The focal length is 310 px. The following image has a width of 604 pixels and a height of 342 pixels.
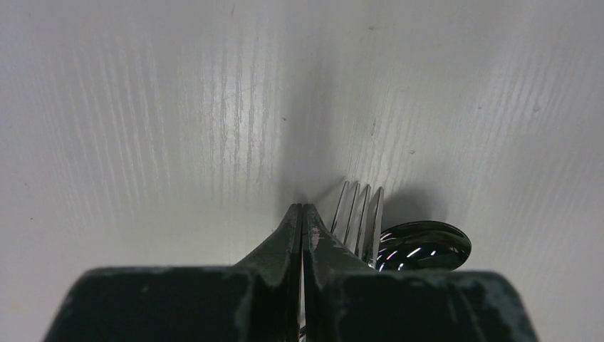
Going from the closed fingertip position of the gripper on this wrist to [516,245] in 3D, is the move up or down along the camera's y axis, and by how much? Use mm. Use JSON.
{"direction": "down", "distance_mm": 19}

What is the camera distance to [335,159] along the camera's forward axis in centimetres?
14.0

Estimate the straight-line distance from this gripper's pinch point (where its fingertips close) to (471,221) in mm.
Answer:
83

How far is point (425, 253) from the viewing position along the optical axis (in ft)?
0.45

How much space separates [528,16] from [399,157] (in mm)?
71

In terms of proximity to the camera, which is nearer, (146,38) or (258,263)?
(258,263)

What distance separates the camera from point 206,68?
12.5 centimetres

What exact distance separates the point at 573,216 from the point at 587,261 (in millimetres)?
32

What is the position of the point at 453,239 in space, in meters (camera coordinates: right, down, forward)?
(0.065, 0.030, 0.135)

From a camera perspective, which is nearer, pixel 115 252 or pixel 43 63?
pixel 43 63

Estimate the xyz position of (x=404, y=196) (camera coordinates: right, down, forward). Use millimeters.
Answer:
(47, 12, 147)

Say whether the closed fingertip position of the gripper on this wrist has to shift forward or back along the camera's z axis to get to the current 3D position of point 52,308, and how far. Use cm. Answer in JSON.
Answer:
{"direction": "forward", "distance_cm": 3.1}

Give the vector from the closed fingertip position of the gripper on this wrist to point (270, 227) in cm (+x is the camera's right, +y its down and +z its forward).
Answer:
(-1.6, 0.9, 0.6)

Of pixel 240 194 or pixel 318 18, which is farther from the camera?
pixel 240 194

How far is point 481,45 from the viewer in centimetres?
12.0

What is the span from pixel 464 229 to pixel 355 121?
0.08 m

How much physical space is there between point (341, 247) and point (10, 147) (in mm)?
159

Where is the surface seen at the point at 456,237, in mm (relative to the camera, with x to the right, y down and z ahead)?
(66, 29, 135)

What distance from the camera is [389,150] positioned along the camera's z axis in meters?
0.14

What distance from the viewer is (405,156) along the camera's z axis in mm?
138

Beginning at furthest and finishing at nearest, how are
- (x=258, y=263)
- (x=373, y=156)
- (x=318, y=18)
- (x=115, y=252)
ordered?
(x=115, y=252) → (x=373, y=156) → (x=318, y=18) → (x=258, y=263)

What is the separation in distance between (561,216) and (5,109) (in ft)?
0.86

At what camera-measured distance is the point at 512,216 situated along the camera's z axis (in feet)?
0.49

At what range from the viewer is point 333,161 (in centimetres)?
14.0

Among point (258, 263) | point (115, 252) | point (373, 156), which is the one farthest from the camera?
point (115, 252)

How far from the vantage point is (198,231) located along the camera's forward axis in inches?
6.17

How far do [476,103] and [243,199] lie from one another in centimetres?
11.2
